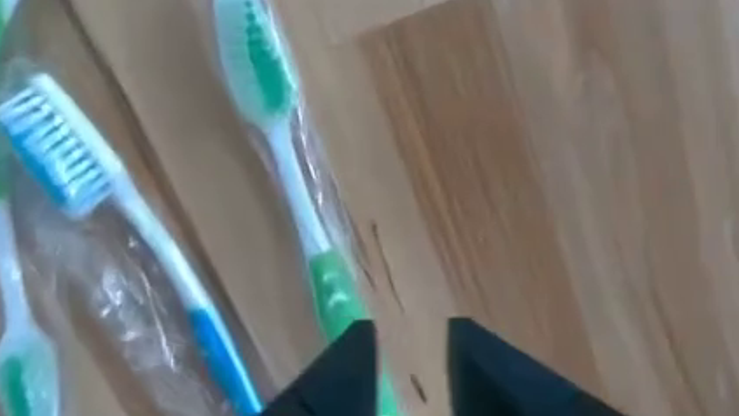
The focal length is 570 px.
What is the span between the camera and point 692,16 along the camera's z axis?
13.6cm

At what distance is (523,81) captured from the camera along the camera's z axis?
0.14 meters

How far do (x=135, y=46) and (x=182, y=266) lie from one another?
0.178ft

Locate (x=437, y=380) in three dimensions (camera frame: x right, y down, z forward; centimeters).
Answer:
(1.9, 4.9, 15.9)

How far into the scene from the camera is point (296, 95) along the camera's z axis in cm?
13.7

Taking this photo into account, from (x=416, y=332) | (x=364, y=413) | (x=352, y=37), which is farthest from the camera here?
(x=416, y=332)

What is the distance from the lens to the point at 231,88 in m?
0.14

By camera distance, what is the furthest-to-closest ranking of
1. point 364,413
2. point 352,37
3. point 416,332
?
point 416,332 > point 352,37 > point 364,413

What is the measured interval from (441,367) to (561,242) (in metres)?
0.05

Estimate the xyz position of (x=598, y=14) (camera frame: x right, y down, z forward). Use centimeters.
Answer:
(5.4, -4.5, 13.5)

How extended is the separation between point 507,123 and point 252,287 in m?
0.08

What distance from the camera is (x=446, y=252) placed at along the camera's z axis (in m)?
0.15

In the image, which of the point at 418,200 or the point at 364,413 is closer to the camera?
the point at 364,413

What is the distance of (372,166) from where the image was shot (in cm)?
14.2

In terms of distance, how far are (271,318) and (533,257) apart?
0.07m

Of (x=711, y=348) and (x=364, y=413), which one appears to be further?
(x=711, y=348)

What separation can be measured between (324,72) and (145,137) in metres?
0.05

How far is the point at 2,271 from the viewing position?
14.4cm

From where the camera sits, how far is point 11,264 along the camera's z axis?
0.473 feet

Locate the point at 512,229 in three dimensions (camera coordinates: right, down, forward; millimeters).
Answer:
(37, 6, 148)

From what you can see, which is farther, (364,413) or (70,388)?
(70,388)

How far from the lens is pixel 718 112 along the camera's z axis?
0.14m

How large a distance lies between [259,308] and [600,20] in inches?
4.36
